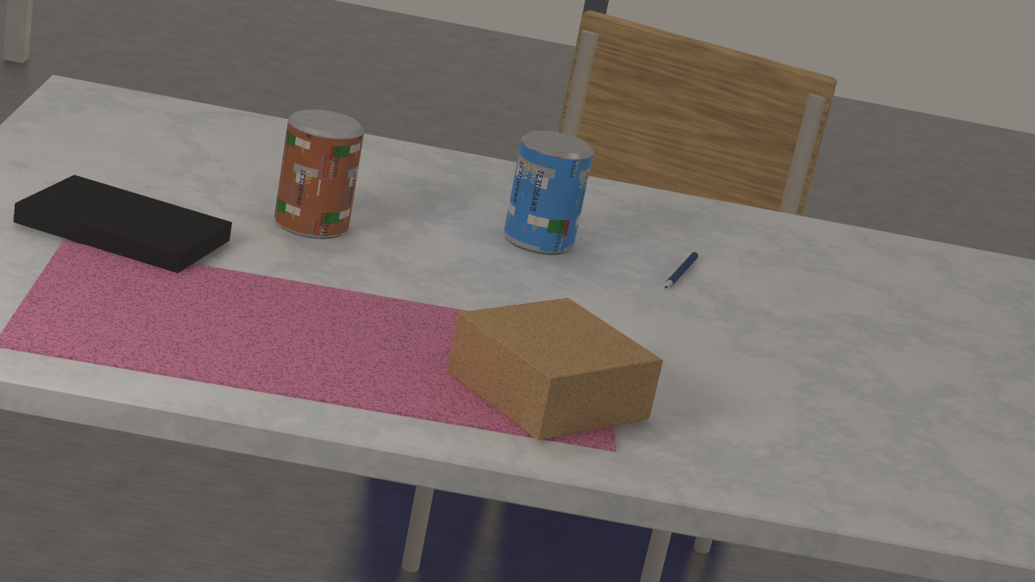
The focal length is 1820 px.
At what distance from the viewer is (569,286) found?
1.78 m

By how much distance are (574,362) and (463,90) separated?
4.01 m

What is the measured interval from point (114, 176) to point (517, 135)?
3325 millimetres

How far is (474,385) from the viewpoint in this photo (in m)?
1.51

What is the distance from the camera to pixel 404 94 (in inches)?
207.59

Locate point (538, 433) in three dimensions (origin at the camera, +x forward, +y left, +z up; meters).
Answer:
(1.449, -0.017, -0.114)

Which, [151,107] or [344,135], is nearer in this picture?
[344,135]

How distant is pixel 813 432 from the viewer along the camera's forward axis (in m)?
1.57

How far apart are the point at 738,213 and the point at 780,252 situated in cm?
11.2

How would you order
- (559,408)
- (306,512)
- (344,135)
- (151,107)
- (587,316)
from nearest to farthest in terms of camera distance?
(559,408) → (587,316) → (344,135) → (151,107) → (306,512)

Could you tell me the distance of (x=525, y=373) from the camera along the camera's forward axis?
1454 mm

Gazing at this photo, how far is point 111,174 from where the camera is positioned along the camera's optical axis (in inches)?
71.96

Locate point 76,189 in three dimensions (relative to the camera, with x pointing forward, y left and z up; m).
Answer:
(1.711, 0.415, 0.096)

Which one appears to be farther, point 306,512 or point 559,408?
point 306,512

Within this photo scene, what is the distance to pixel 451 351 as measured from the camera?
1530 mm

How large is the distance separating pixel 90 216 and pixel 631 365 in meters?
0.53

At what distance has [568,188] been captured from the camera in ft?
5.96

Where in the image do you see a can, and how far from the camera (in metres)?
[547, 192], 1.814 metres
